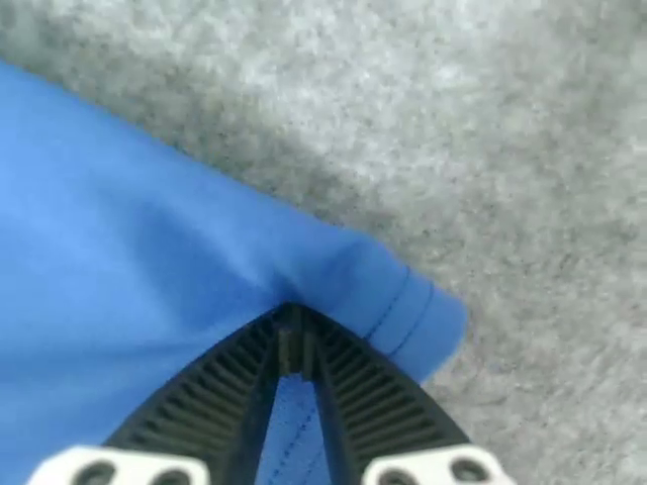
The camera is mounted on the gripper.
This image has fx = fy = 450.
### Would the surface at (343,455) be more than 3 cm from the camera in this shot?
yep

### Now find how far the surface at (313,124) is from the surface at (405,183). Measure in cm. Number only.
2.8

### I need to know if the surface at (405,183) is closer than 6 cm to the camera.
nope

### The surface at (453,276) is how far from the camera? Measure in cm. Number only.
12.7

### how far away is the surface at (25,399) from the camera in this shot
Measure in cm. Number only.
12.6

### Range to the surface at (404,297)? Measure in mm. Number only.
119

